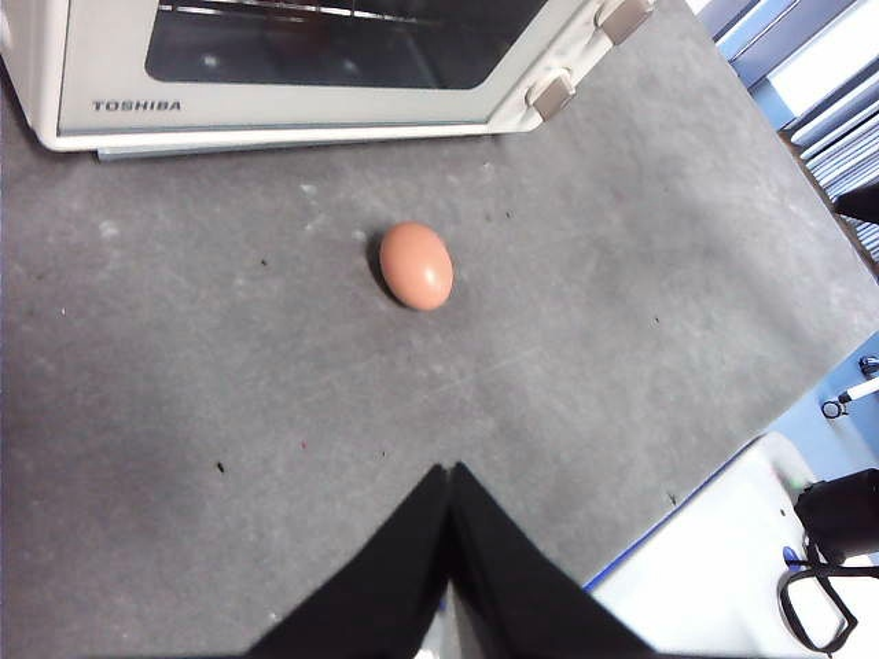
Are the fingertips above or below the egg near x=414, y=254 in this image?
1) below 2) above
1) below
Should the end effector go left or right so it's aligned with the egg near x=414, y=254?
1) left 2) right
1) left
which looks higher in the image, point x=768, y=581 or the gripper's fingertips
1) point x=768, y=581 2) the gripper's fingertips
2) the gripper's fingertips
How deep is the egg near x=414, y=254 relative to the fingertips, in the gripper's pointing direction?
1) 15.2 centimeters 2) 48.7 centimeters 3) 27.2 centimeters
3) 27.2 centimeters
